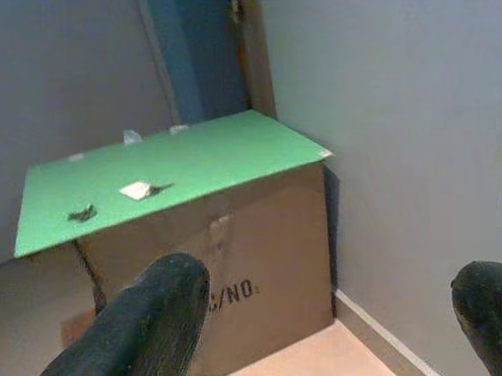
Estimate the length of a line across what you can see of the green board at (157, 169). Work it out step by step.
True size ≈ 57.9 cm
Endpoints: (20, 213), (287, 128)
Size in the image = √((287 − 20)² + (213 − 128)²) = 280 px
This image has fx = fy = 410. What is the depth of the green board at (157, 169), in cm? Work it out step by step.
Distance = focal length × true size / size in the image = 410 × 57.9 / 280 = 84.8 cm
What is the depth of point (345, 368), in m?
0.98
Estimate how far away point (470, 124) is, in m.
0.55
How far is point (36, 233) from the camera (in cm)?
69.2
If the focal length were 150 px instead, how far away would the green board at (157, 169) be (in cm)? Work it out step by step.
Distance = focal length × true size / size in the image = 150 × 57.9 / 280 = 31.0 cm
